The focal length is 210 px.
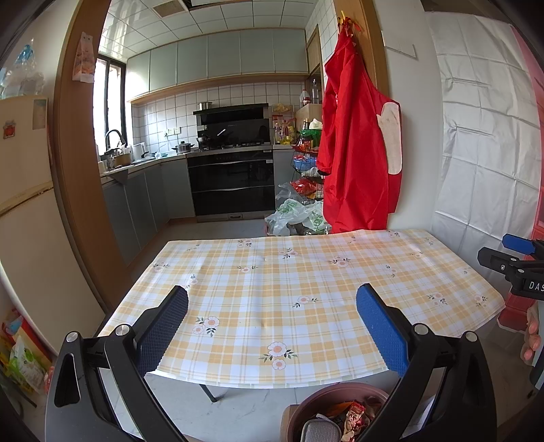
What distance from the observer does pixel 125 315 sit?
1.470 feet

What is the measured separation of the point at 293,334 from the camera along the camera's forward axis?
42.1 cm

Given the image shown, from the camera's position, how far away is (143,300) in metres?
0.52

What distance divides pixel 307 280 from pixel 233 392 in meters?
0.60

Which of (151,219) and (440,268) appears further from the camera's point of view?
(151,219)

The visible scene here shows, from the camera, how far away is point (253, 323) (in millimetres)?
455

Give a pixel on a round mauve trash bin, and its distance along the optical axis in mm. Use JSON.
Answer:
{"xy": [308, 401], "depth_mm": 340}

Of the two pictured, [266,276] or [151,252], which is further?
[151,252]

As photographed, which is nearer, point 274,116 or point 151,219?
point 151,219

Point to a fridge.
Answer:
(24, 218)

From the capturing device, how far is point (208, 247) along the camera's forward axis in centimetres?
80.5

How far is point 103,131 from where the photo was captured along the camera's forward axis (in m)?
1.64

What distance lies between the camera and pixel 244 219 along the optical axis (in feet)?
7.60

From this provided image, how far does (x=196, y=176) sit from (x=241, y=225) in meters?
0.73

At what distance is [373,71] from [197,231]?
6.676 feet

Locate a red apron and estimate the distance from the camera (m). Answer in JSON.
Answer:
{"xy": [357, 143], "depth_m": 0.697}

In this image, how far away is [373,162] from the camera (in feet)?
2.34

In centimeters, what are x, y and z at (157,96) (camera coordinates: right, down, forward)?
(-145.9, -167.4, 201.9)

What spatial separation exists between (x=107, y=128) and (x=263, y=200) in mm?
2142

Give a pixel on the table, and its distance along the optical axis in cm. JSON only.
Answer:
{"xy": [258, 272], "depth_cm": 64.5}

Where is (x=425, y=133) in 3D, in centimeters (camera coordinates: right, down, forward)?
(68.4, -40.7, 66.9)
